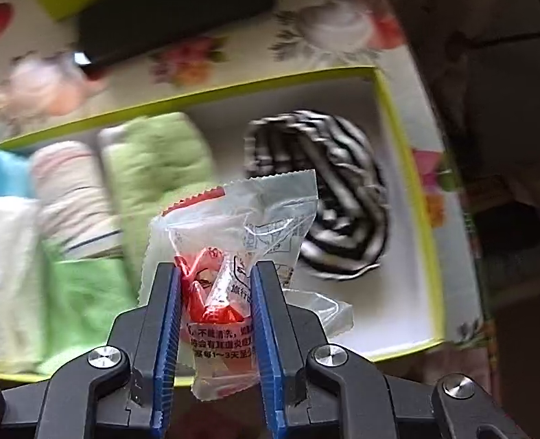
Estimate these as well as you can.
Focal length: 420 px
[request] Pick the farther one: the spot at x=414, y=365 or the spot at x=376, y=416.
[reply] spot at x=414, y=365
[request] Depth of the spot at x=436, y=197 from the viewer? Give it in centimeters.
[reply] 22.5
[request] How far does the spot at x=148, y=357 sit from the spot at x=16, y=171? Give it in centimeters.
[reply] 21.1
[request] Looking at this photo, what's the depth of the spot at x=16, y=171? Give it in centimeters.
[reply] 23.5
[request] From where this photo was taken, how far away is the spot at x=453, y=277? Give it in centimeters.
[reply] 21.1
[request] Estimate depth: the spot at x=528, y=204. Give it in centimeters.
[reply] 48.9
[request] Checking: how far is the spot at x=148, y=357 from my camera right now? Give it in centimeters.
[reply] 8.6
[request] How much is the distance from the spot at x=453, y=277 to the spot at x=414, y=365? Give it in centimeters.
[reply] 5.0
